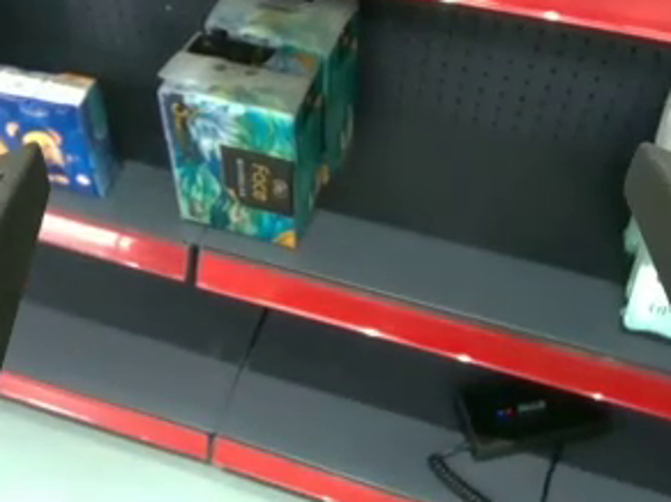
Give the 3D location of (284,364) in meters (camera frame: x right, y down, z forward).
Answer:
(-0.073, 0.158, 1.063)

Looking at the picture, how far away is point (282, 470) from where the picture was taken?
99.3cm

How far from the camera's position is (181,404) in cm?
101.2

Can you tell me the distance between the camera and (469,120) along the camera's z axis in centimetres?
87.7

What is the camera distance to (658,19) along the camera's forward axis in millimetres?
457

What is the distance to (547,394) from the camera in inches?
41.43

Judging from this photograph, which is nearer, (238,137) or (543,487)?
(238,137)

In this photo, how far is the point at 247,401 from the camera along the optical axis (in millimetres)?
1026

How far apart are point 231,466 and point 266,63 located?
1.866 feet

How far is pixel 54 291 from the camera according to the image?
1093 mm

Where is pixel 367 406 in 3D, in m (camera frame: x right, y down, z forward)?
(0.041, 0.209, 1.042)

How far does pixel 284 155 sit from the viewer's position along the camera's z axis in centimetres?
68.0

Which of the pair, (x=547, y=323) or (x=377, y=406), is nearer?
(x=547, y=323)

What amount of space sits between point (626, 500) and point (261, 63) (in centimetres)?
74.3

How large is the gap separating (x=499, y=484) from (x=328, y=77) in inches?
23.39

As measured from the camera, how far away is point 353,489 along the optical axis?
0.984 m

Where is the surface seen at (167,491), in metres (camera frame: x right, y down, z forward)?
(-0.234, 0.332, 1.050)

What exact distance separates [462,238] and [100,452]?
2.018ft

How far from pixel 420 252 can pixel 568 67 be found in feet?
0.828

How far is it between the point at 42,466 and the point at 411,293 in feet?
2.076

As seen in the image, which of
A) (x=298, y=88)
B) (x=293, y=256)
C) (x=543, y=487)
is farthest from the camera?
(x=543, y=487)

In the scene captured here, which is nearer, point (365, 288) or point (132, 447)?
point (365, 288)

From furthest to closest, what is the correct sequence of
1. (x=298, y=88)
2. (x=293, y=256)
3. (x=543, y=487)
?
(x=543, y=487), (x=293, y=256), (x=298, y=88)
